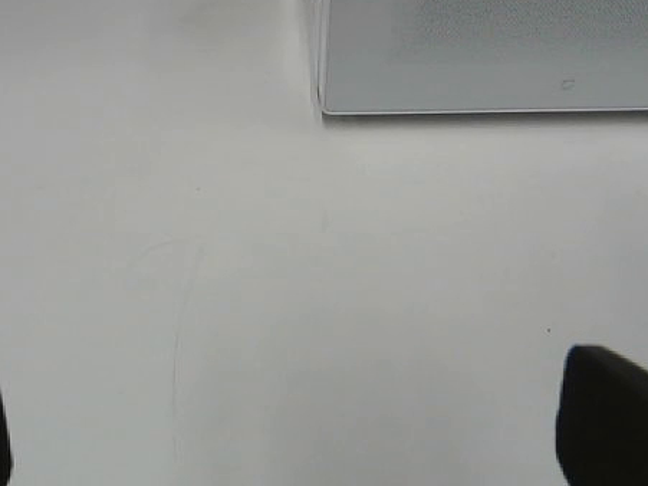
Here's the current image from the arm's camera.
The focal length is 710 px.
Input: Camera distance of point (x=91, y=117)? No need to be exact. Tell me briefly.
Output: Along the camera's viewing axis, point (x=91, y=117) is 22in out.
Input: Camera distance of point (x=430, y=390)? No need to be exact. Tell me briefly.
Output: Along the camera's viewing axis, point (x=430, y=390) is 16in out.
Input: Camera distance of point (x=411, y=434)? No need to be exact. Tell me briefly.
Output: Along the camera's viewing axis, point (x=411, y=434) is 15in out.
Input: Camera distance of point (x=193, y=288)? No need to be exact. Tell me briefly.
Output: Along the camera's viewing axis, point (x=193, y=288) is 17in out.
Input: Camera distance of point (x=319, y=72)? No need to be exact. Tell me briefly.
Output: Along the camera's viewing axis, point (x=319, y=72) is 21in out.
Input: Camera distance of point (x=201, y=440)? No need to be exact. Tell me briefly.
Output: Along the camera's viewing axis, point (x=201, y=440) is 15in out.
